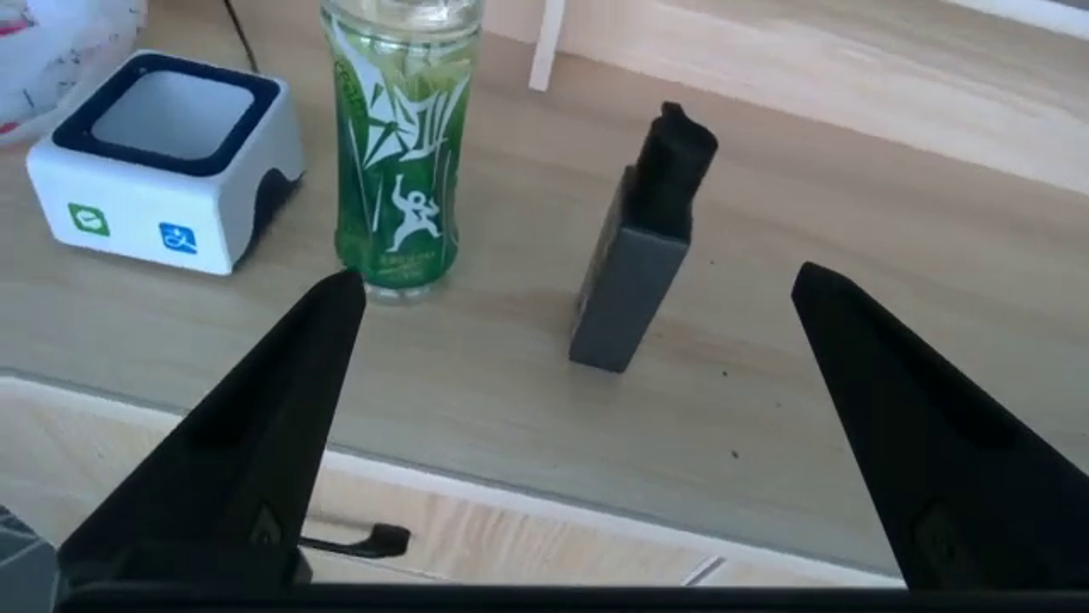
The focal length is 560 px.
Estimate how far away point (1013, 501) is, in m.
0.071
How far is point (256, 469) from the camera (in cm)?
7.4
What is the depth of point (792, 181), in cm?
52.2
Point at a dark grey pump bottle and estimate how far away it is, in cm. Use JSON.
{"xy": [638, 264], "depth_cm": 26.3}
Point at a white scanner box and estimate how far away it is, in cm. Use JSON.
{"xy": [160, 160], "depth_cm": 28.3}
